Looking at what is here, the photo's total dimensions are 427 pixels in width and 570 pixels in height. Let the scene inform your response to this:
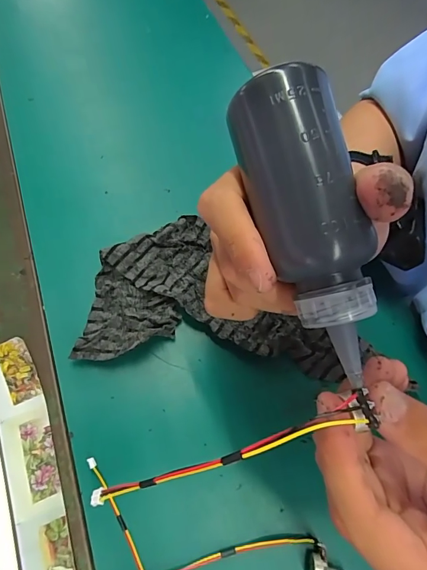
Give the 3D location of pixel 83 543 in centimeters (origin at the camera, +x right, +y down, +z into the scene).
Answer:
(-8.7, 16.9, 25.2)

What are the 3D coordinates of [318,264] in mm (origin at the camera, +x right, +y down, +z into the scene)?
(38, -8, 141)

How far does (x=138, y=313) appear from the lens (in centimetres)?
31.8

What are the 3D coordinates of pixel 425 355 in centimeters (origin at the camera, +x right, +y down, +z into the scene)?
(17.8, 5.8, 33.3)

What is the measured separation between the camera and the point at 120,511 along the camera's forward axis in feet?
0.866

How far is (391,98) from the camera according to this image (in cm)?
32.8

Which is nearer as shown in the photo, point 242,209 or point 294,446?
point 242,209

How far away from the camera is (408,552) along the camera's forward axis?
14.7 cm

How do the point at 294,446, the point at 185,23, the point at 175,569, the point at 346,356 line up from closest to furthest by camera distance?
the point at 346,356, the point at 175,569, the point at 294,446, the point at 185,23

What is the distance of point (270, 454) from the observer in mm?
291

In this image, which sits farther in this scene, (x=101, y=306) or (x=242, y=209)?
(x=101, y=306)

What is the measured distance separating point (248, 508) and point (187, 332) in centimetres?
13.3

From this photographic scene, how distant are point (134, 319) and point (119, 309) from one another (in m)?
0.017

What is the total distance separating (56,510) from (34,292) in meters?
0.169

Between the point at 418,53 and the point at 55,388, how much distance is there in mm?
396

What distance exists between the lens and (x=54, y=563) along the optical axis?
243mm

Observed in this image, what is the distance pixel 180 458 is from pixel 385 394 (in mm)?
177

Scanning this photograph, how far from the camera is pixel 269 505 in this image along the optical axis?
276mm

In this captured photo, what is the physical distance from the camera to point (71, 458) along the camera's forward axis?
274mm

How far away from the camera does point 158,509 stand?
267 millimetres

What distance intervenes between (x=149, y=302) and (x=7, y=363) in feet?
0.393

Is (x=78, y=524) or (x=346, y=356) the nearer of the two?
(x=346, y=356)

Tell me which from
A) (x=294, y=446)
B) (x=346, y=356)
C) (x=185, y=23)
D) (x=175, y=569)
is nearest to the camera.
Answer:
(x=346, y=356)
